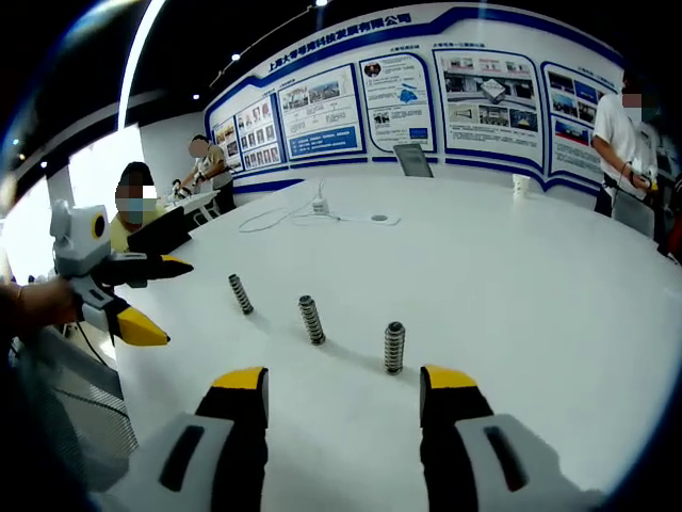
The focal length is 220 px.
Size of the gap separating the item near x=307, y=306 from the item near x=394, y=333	7.0 cm
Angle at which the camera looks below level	28 deg
